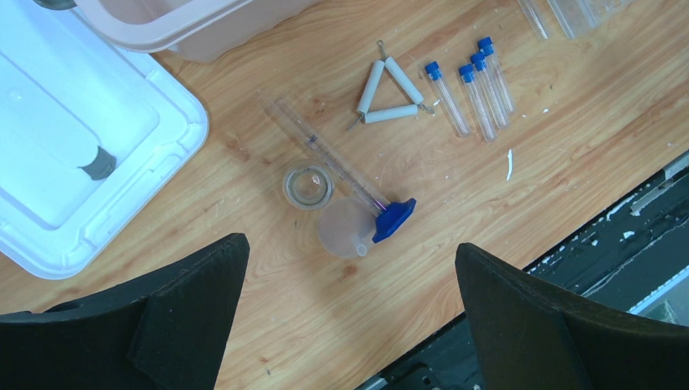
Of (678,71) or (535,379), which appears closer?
(535,379)

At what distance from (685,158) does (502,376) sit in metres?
0.492

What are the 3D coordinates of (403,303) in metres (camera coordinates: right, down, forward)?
(0.065, 0.118, 0.393)

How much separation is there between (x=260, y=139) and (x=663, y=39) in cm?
46.3

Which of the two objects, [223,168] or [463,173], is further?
[463,173]

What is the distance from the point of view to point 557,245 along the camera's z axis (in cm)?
41.1

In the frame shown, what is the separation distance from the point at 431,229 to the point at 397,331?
11.9 centimetres

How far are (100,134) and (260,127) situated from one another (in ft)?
0.482

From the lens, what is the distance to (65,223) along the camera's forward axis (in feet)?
1.120

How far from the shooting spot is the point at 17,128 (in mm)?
333

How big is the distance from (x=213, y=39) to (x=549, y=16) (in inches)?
13.58

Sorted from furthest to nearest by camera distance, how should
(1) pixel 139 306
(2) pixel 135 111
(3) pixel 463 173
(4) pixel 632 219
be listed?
(4) pixel 632 219 > (3) pixel 463 173 > (2) pixel 135 111 > (1) pixel 139 306

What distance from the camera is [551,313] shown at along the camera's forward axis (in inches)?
3.01

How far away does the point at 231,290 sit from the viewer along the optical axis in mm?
131

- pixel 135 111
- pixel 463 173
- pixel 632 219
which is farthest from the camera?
pixel 632 219

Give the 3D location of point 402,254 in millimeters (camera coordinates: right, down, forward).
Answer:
(62, 64, 389)

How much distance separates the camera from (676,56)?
0.406m

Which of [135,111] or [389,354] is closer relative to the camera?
[135,111]

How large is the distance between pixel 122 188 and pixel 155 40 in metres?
0.190

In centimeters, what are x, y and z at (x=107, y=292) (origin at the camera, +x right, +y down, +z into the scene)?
(-5.6, 2.3, 8.6)

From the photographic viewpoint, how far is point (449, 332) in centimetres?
40.2

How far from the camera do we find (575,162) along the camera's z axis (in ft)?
1.321

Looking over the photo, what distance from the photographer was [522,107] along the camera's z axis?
390mm
